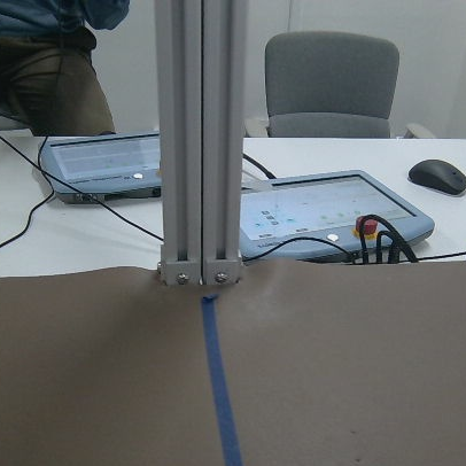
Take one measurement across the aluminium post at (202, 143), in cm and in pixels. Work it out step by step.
True size ≈ 6.2 cm
Edge pixels: (161, 143), (242, 143)
Size in the image = 242 - 161 = 81 px
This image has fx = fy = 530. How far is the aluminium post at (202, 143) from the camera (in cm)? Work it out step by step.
Distance from the camera = focal length × true size / size in the image = 530 × 6.2 / 81 = 40.6 cm
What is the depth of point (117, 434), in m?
0.322
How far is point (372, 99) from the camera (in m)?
1.620
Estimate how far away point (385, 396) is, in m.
0.363
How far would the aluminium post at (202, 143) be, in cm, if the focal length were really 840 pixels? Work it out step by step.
Distance from the camera = focal length × true size / size in the image = 840 × 6.2 / 81 = 64.3 cm
